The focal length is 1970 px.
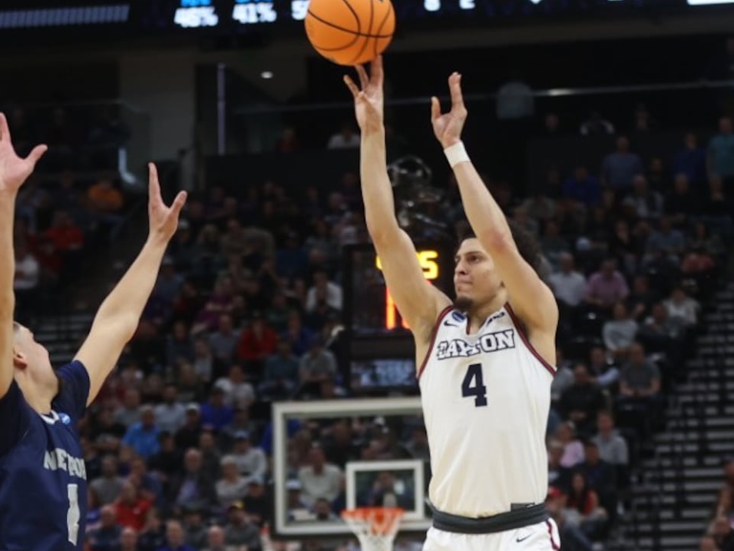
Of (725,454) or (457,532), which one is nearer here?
(457,532)

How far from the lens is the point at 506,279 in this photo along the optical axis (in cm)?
791

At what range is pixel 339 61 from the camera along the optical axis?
9.81 meters

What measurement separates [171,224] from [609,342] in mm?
16354

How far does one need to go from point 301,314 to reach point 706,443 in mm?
5564

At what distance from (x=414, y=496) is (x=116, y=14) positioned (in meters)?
11.4

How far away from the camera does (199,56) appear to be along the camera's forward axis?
3189 centimetres

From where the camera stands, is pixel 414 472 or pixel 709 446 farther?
pixel 709 446

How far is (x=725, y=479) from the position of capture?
71.6 ft

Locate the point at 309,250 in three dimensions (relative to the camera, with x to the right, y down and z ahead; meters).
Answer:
(-0.79, -0.34, 26.98)

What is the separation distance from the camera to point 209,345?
2536 centimetres

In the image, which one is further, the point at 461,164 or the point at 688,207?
the point at 688,207

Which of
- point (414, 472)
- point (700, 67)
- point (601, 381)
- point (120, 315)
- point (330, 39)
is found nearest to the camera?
point (120, 315)

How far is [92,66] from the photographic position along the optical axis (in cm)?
3356

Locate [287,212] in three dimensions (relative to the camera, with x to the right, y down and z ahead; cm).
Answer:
(-112, -89, 2793)

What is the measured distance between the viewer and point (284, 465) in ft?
64.2

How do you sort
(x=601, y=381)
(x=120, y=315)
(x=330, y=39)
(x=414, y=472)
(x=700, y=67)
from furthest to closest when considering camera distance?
(x=700, y=67) → (x=601, y=381) → (x=414, y=472) → (x=330, y=39) → (x=120, y=315)

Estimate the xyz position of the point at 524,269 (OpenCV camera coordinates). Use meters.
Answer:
(0.63, -0.02, 7.90)

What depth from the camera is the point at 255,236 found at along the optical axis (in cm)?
2733

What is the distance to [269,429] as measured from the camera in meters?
23.1

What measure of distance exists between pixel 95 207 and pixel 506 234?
874 inches

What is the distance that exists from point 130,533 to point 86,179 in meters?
9.99

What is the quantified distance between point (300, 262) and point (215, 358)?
7.72ft
